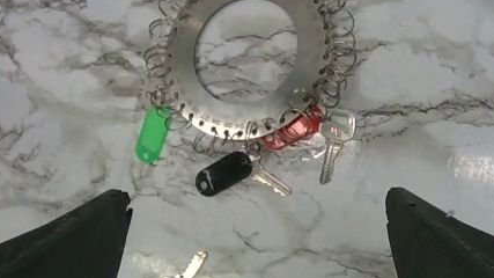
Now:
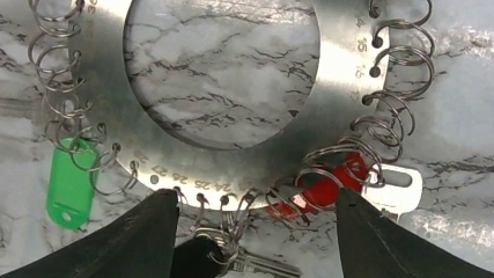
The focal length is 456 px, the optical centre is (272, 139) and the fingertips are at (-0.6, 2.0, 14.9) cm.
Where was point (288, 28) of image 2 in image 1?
[282, 41]
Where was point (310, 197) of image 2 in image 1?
[289, 132]
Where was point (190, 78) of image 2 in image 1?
[228, 70]
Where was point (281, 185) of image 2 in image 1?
[272, 122]
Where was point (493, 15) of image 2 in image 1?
[389, 29]
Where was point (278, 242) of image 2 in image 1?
[271, 166]
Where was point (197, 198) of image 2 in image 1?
[224, 133]
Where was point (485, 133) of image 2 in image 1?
[389, 92]
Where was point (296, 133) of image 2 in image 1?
[282, 92]
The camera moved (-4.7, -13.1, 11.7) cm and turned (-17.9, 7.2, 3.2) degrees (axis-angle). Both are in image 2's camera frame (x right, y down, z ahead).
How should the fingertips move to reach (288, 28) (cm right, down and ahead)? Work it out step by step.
Same point in image 1: (282, 41)
Lens distortion: small
With the camera's turn undone = (282, 41) rotated by (17.9, -7.2, -3.2) degrees = (211, -125)
Disparity in y = -125 − 28 = -153 px
Pixels from centre = -125 − 139 = -264 px
Depth = (focal length × move down − pixels from centre × move ahead) ÷ disparity = (456 × (-13.1) − (-264) × 11.7) ÷ (-153) = (-5973.6 − (-3088.8)) ÷ (-153) = -2884.8 ÷ (-153) = 18.9 cm
Right of the camera = (x − centre x) × depth ÷ focal length = (288 − 272) × 18.9 ÷ 456 = 0.7 cm
Down from the camera = (y − centre y) × depth ÷ focal length = (28 − 139) × 18.9 ÷ 456 = -4.6 cm
From the fingertips = (right, down, depth) − fingertips = (0.7, -4.6, 18.9) − (-0.6, 2.0, 14.9) = (1.3, -6.6, 4.0) cm
Would closing now pinch that exact spot? no
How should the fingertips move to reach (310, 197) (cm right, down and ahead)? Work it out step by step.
Same point in image 1: (289, 132)
Lens distortion: small
With the camera's turn undone = (289, 132) rotated by (17.9, -7.2, -3.2) degrees = (226, -16)
Disparity in y = -16 − 197 = -213 px
Pixels from centre = -16 − 139 = -155 px
Depth = (focal length × move down − pixels from centre × move ahead) ÷ disparity = (456 × (-13.1) − (-155) × 11.7) ÷ (-213) = (-5973.6 − (-1813.5)) ÷ (-213) = -4160.1 ÷ (-213) = 19.5 cm
Right of the camera = (x − centre x) × depth ÷ focal length = (310 − 272) × 19.5 ÷ 456 = 1.6 cm
Down from the camera = (y − centre y) × depth ÷ focal length = (197 − 139) × 19.5 ÷ 456 = 2.5 cm
From the fingertips = (right, down, depth) − fingertips = (1.6, 2.5, 19.5) − (-0.6, 2.0, 14.9) = (2.2, 0.5, 4.6) cm
Would closing now pinch that exact spot? no
